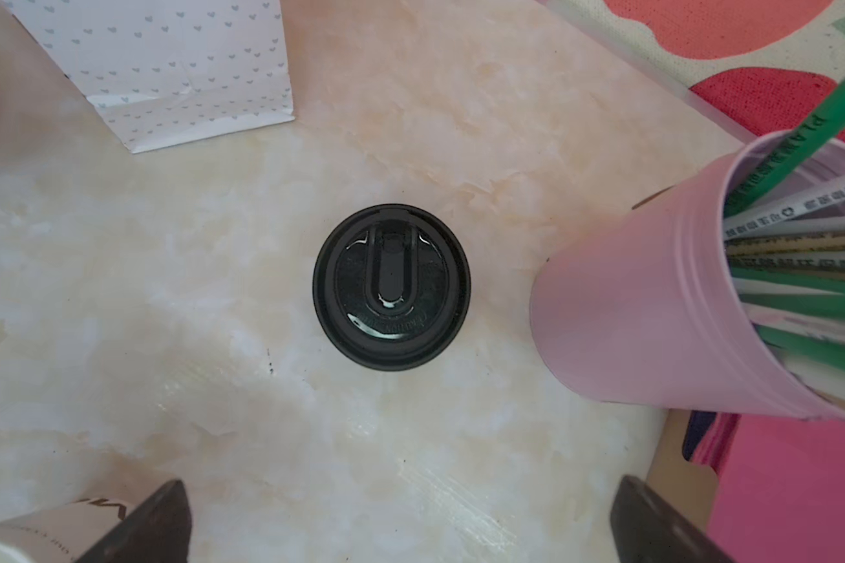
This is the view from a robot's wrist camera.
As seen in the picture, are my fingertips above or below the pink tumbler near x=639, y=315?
The fingertips appear below the pink tumbler near x=639, y=315 in the picture.
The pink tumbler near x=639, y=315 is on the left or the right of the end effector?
To reach the pink tumbler near x=639, y=315, the hand has to go right.
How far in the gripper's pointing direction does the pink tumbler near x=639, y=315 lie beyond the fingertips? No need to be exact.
Along where the gripper points, the separation between its tips and the pink tumbler near x=639, y=315 is 0.12 m.
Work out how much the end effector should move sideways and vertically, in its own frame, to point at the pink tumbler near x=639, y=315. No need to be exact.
The in-plane displacement from the gripper axis to the pink tumbler near x=639, y=315 amounts to 0.12 m right and 0.03 m down.
